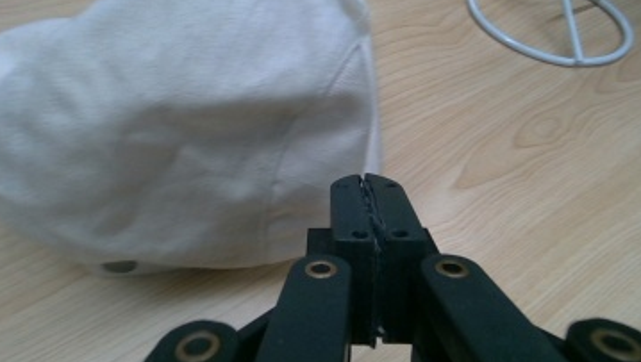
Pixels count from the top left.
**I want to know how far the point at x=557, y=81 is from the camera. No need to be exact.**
Looks like 0.28 meters.

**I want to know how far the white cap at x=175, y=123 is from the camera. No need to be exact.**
Looks like 0.12 meters.

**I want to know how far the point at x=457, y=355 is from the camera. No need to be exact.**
Looks like 0.06 meters.

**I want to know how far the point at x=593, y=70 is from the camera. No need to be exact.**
Looks like 0.29 meters.

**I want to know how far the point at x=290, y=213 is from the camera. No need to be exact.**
Looks like 0.14 meters.

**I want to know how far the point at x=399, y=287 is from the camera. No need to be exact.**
Looks like 0.08 meters.

